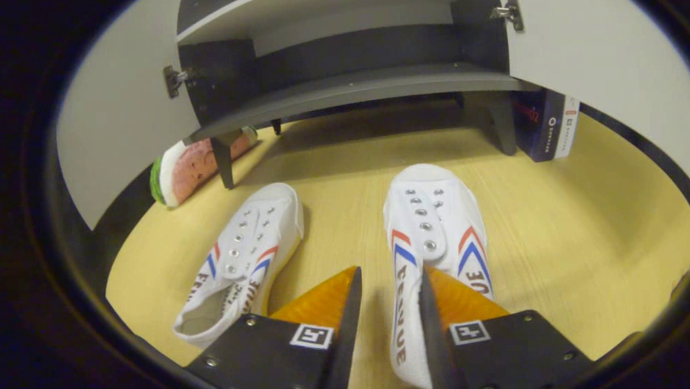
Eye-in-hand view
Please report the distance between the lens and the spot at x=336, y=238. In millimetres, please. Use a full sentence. From where the picture was taken, the spot at x=336, y=238 is about 230 millimeters away.
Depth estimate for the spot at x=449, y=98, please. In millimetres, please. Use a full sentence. The spot at x=449, y=98 appears at a camera distance of 499 millimeters.
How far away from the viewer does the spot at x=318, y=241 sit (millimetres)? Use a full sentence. The spot at x=318, y=241 appears at a camera distance of 233 millimeters.
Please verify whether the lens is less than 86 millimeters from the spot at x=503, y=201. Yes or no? no
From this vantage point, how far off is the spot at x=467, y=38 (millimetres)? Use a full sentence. The camera is separated from the spot at x=467, y=38 by 254 millimeters.
